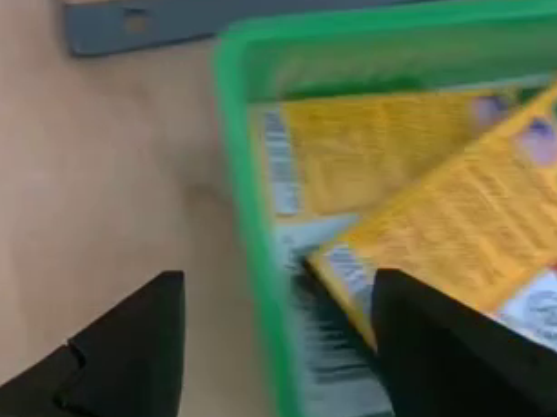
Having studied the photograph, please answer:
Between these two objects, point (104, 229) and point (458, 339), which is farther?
point (104, 229)

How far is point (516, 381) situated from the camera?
0.07 metres

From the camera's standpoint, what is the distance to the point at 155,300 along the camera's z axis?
0.291 feet

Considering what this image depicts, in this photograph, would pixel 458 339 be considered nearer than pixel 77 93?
Yes

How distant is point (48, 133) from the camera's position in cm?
14.8

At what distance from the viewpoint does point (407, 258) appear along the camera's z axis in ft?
0.39

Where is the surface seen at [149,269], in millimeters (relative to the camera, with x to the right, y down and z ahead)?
(-34, 16, 154)

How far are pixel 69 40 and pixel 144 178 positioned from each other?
0.137ft

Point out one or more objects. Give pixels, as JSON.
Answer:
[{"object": "green basket", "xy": [365, 37]}]

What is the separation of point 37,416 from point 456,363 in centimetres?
5.1

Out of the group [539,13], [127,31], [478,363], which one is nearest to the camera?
[478,363]

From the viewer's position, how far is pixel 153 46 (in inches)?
6.20

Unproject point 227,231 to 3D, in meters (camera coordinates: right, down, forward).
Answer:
(-0.014, 0.006, 0.161)

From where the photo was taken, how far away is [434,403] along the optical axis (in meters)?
0.09

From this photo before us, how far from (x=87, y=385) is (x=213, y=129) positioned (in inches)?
4.23

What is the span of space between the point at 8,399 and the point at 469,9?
0.11 m

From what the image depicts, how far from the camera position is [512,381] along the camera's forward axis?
0.07 metres

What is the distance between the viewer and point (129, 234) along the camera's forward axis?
0.15 metres
